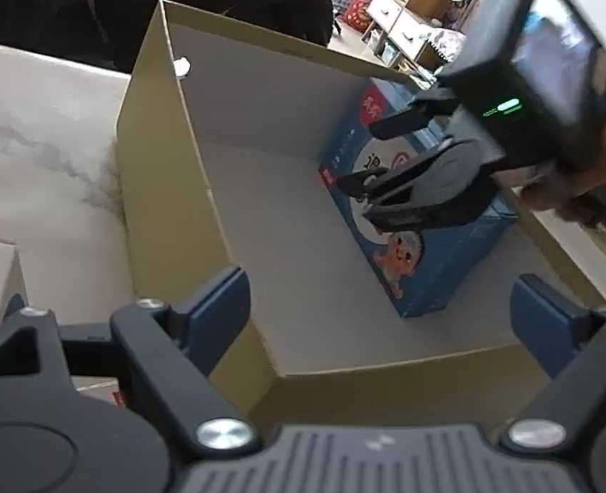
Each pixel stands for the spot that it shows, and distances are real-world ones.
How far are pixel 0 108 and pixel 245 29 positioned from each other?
0.203 metres

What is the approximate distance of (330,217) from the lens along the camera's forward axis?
455 millimetres

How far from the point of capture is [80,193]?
33.8cm

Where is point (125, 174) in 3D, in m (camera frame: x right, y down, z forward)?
(-0.121, -0.045, 0.346)

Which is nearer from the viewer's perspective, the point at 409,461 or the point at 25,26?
the point at 409,461

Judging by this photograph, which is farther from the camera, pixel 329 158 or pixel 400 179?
pixel 329 158

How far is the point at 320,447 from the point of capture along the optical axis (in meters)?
0.061

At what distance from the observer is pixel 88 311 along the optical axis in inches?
10.99

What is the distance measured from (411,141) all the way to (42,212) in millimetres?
267

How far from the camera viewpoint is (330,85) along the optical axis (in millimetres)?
437

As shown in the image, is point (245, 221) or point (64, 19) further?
point (64, 19)

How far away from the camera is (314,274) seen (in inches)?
15.49

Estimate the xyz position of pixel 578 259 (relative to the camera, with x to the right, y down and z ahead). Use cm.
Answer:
(33.5, 2.5, 59.6)

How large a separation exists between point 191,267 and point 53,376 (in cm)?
14.4

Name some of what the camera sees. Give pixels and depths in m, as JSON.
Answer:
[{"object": "gold cardboard box", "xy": [163, 170], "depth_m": 0.268}, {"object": "blue medicine box", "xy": [442, 266], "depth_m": 0.371}]

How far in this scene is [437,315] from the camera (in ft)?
1.373

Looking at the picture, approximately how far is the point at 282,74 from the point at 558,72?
0.835ft

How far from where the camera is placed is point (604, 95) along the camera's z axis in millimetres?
232
